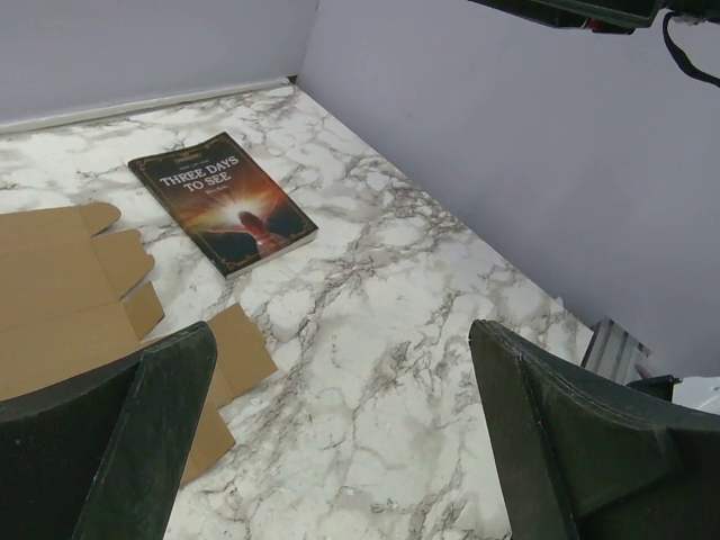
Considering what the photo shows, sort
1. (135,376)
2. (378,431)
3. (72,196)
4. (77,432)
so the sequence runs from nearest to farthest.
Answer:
(77,432) < (135,376) < (378,431) < (72,196)

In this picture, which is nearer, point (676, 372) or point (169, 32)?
point (169, 32)

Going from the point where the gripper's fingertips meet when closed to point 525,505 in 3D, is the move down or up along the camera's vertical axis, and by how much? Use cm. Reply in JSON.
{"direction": "down", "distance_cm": 3.6}

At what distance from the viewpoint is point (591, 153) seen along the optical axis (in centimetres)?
65.0

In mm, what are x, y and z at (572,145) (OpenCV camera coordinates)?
(314, -197, 661)

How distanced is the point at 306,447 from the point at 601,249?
0.559 metres

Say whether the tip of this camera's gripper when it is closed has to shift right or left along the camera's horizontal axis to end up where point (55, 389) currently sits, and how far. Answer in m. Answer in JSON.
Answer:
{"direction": "left", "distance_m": 0.055}

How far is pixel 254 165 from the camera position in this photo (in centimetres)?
61.3

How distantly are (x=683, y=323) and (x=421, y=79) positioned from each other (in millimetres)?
578

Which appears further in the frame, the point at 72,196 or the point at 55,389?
the point at 72,196

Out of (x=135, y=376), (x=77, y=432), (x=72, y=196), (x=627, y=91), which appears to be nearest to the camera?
(x=77, y=432)

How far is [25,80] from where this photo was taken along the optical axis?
0.520 m

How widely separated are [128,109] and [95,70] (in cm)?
6.2

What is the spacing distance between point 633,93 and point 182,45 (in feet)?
2.109

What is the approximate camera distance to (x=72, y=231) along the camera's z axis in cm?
46.3

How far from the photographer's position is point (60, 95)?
56.1 cm

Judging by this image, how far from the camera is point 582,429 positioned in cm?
7.7

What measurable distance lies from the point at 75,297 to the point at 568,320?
0.682 metres

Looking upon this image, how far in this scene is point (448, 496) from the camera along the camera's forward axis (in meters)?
0.443

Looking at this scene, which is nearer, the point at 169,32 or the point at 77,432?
the point at 77,432

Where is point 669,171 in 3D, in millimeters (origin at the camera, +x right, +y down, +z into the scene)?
(423, -145, 604)

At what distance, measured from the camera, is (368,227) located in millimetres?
664

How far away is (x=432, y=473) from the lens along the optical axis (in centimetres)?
45.3

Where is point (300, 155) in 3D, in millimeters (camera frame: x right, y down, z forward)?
(-102, -194, 712)

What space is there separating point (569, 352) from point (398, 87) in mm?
529

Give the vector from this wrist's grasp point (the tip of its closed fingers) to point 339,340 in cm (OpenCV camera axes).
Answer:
(-2.2, 5.6, 36.3)

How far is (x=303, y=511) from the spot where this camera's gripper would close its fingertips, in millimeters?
302
